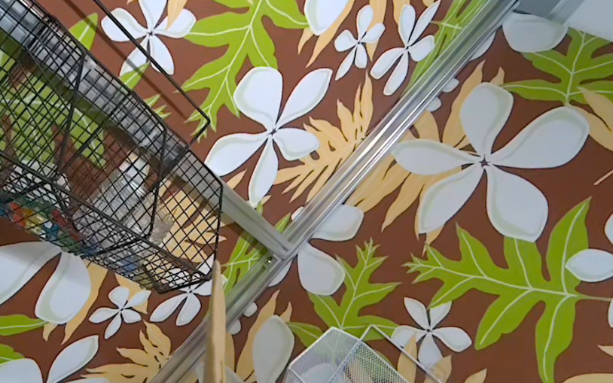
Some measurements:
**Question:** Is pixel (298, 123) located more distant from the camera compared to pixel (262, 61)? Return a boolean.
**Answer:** true

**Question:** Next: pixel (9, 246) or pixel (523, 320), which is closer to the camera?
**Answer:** pixel (9, 246)

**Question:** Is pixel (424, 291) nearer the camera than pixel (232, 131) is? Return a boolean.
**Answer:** false

